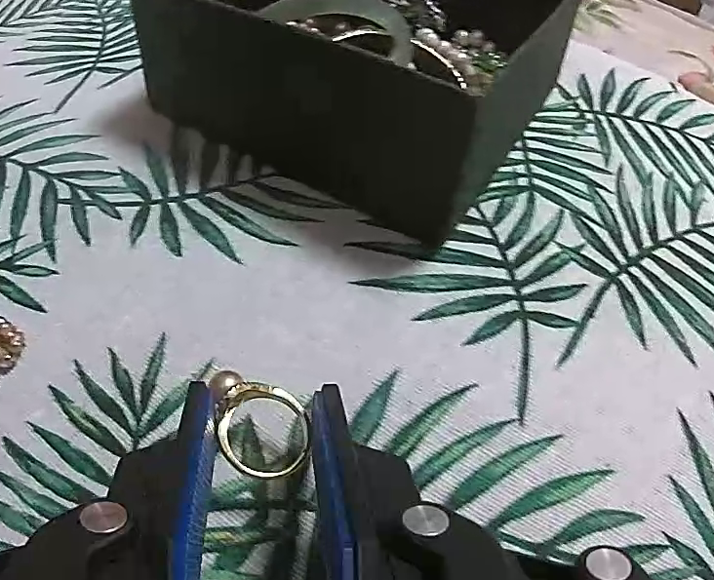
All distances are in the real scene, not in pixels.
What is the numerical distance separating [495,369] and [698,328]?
0.08m

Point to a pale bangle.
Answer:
[348, 5]

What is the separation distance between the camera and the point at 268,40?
0.16m

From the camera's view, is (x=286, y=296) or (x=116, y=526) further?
(x=286, y=296)

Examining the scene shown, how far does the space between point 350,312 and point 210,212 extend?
2.28 inches

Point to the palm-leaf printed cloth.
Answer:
(609,340)

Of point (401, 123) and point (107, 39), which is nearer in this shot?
point (401, 123)

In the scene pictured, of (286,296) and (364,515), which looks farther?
(286,296)

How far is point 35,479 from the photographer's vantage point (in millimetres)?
125

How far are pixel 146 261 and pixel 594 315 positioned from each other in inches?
5.39

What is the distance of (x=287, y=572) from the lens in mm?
122

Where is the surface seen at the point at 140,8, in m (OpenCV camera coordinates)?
(-0.071, -0.097, 0.180)

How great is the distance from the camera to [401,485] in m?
0.10

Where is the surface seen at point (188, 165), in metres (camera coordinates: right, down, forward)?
(-0.058, -0.043, 0.200)

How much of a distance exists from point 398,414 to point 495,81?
0.287 ft

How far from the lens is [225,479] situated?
13.4cm

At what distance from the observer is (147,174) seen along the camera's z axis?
0.20m

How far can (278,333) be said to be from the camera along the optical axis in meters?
0.16

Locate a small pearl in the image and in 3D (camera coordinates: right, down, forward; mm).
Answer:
[259,425], at (-23, 33, 144)

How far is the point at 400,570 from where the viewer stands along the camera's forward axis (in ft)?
0.26
